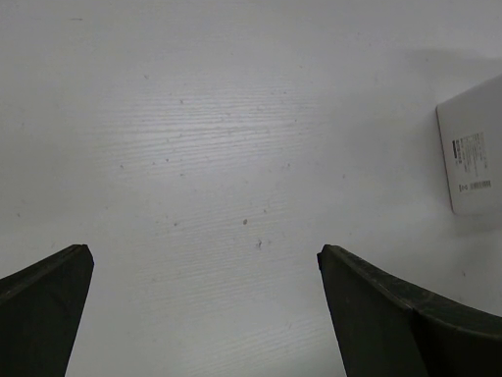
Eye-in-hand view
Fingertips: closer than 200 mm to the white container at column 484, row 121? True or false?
False
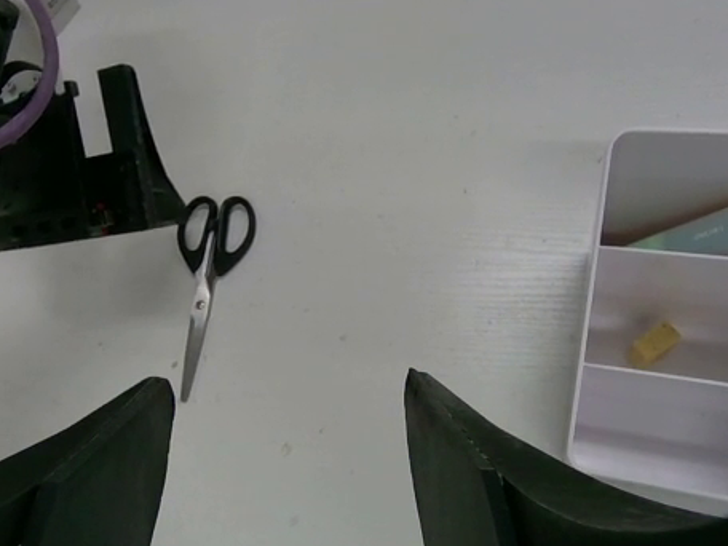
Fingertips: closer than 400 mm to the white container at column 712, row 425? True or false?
True
